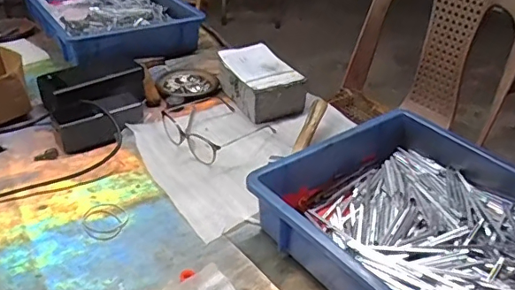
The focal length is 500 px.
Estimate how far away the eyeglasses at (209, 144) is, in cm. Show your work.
Edges: (161, 111), (276, 132)
Actual size ≈ 18.6 cm
Size in the image = √((276 − 161)² + (132 − 111)²) = 117 px
Depth = focal length × actual size ÷ size in the image = 500 × 18.6 ÷ 117 = 79.5 cm
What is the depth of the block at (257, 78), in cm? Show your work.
Edges: (218, 78), (306, 78)
Actual size ≈ 15.4 cm
Size in the image = 306 − 218 = 88 px
Depth = focal length × actual size ÷ size in the image = 500 × 15.4 ÷ 88 = 87.5 cm
